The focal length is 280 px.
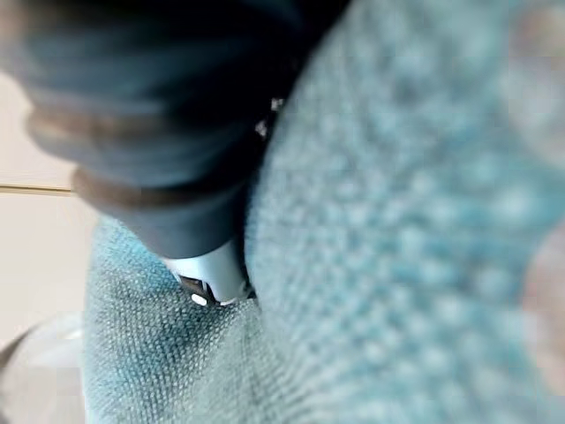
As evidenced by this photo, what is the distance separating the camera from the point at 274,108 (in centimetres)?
6.9

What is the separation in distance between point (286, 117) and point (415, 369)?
59 mm

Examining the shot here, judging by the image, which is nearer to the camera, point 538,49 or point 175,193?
point 538,49

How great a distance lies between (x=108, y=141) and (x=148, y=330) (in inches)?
2.35

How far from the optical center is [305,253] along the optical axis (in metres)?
0.07

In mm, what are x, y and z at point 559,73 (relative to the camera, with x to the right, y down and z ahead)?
(37, -19, 34)

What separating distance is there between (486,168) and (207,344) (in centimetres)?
8.6

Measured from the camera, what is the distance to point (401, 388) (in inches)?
2.12

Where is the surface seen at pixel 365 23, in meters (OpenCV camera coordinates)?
(0.016, -0.034, 0.048)

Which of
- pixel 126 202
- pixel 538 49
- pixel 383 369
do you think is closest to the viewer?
pixel 538 49

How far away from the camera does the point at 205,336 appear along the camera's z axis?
91mm

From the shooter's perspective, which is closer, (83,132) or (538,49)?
(538,49)

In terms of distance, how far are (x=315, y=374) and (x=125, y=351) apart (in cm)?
6.2

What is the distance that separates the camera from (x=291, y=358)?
0.08 metres

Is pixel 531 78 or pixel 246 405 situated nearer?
pixel 531 78

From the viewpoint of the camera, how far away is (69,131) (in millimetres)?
64

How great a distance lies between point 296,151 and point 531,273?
0.05m

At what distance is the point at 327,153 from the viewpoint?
59 millimetres

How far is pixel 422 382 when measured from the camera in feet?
0.17

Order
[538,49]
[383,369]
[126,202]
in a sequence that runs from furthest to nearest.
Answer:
1. [126,202]
2. [383,369]
3. [538,49]

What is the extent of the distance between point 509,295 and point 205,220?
68 millimetres

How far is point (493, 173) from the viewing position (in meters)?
0.04

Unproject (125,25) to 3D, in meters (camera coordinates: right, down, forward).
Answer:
(-0.022, -0.030, 0.042)
